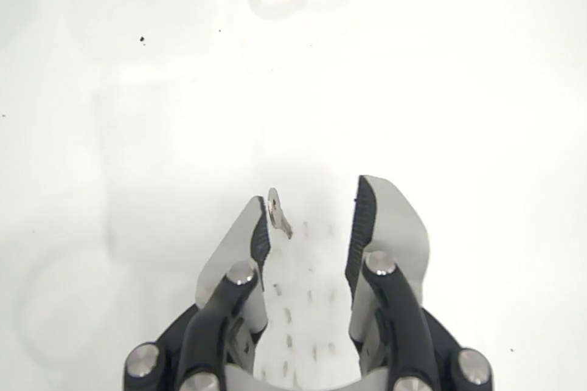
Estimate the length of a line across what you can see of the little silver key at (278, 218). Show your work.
True size ≈ 2.3 cm
Edges: (268, 192), (284, 234)
Apparent size = √((284 - 268)² + (234 - 192)²) = 45 px
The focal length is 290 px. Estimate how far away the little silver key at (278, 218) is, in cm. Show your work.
Depth = focal length · true size / apparent size = 290 · 2.3 / 45 = 14.8 cm
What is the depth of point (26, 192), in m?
0.131
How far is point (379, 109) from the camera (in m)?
0.165
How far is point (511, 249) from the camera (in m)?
0.183
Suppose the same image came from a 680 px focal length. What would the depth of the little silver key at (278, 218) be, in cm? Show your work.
Depth = focal length · true size / apparent size = 680 · 2.3 / 45 = 34.8 cm
